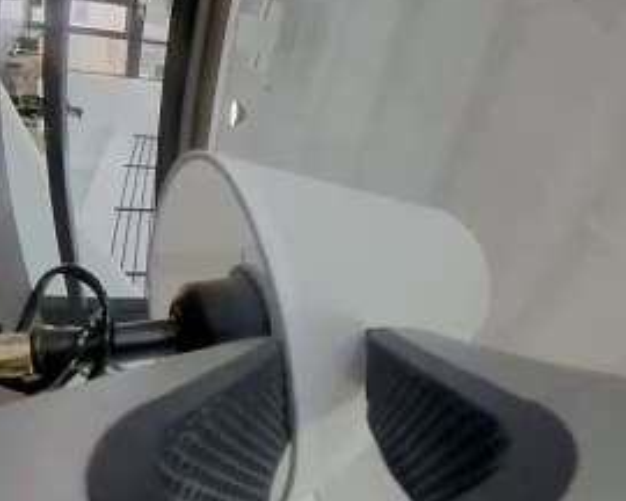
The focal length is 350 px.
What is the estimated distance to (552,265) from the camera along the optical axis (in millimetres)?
2326

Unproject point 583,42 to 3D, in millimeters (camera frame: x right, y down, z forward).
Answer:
(1933, -1342, 1790)

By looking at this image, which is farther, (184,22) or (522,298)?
(522,298)

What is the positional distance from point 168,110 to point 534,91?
2.801 meters

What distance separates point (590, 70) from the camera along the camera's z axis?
1.809 meters

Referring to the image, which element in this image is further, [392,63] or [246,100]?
[246,100]

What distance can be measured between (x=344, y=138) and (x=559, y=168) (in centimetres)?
298.6

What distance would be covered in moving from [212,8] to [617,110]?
2.562 meters

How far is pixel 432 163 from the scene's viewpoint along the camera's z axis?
131.62 inches

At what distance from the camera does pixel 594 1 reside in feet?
5.293

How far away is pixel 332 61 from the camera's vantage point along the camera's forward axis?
15.066ft

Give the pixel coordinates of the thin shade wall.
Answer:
[288, 321]

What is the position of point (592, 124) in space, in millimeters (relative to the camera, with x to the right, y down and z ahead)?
(1914, -755, 1891)

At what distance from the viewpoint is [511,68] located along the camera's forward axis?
2.366 metres

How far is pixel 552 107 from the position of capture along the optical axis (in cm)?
213.1

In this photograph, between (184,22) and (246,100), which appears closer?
(184,22)

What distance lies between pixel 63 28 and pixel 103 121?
5896mm

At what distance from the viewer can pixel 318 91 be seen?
497.6cm
